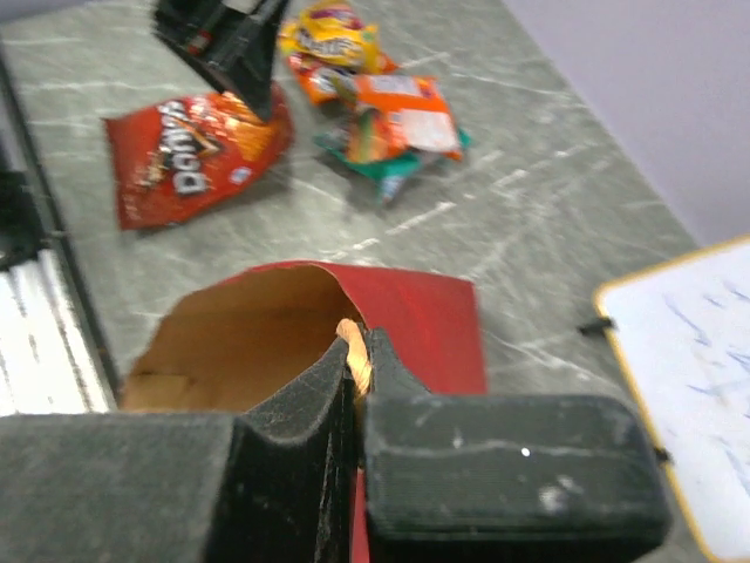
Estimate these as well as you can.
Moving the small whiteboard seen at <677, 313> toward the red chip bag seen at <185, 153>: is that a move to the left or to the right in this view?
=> left
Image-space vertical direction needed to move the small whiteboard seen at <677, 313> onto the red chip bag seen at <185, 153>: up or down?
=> up
